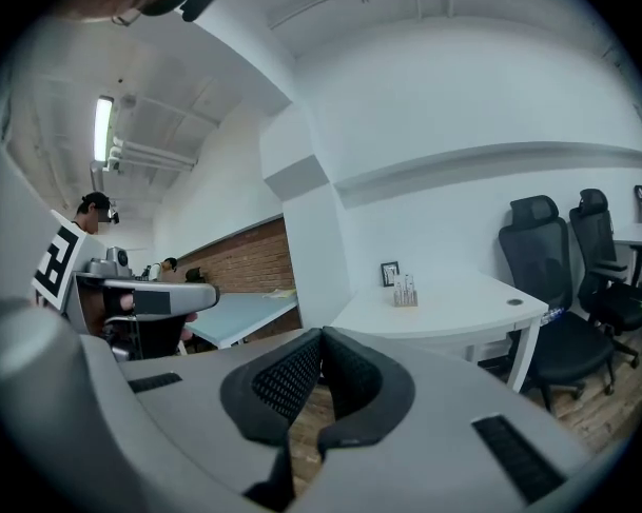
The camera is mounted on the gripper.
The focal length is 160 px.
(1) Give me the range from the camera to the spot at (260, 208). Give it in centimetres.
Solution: 132cm
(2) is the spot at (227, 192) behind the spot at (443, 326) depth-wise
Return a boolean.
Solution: true
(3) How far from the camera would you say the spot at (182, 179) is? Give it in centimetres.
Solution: 219cm
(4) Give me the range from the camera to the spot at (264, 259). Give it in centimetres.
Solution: 154cm
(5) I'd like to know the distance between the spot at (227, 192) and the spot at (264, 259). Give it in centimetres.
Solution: 87cm
